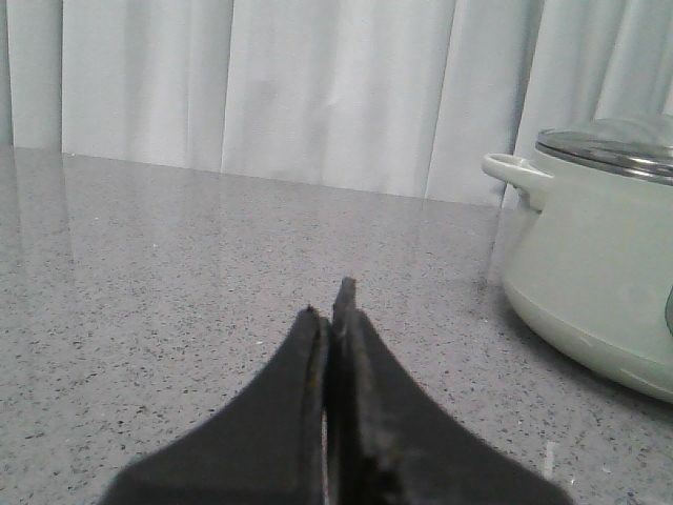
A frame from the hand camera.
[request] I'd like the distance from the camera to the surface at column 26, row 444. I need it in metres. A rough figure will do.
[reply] Roughly 0.23 metres
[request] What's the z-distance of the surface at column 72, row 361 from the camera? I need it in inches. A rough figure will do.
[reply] Roughly 11 inches
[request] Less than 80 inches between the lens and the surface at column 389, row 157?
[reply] Yes
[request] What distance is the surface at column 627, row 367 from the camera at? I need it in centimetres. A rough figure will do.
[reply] Roughly 29 centimetres
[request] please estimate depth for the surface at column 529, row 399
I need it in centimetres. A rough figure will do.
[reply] Roughly 30 centimetres
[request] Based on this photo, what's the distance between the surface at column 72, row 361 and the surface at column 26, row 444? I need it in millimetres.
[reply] Roughly 68 millimetres
